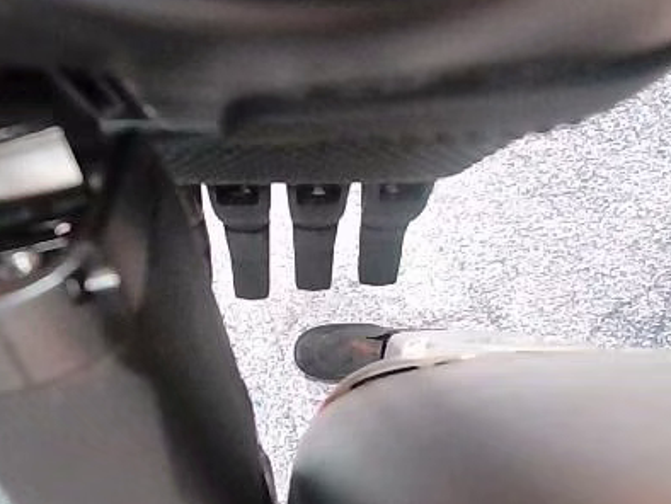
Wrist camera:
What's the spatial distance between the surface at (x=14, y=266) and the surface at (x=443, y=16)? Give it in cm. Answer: ~5.2 centimetres.
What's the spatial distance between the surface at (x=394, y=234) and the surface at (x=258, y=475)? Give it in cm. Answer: ~6.3 centimetres.
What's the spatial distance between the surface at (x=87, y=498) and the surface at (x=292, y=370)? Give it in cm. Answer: ~59.6 centimetres.
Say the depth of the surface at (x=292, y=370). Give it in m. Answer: ~0.646 metres.
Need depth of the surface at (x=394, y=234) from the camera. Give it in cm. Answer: ~12.3 centimetres.
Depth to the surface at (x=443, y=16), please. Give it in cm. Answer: ~5.8 centimetres.
